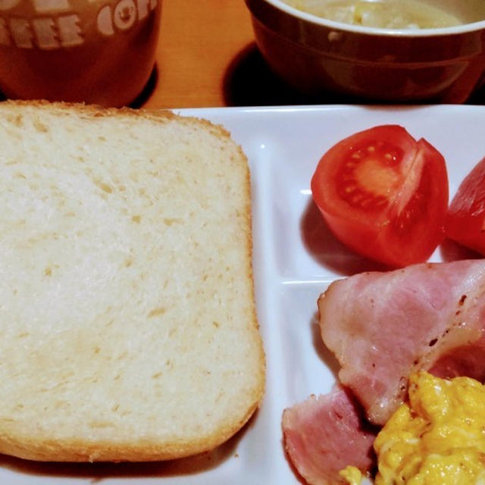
Query: How much is the width of the red tomato wedge located at 384,195 in metres?
Result: Maybe 0.052 m.
Query: The red tomato wedge located at 384,195 is how far from the camera in metres?
Result: Approximately 0.379 m.
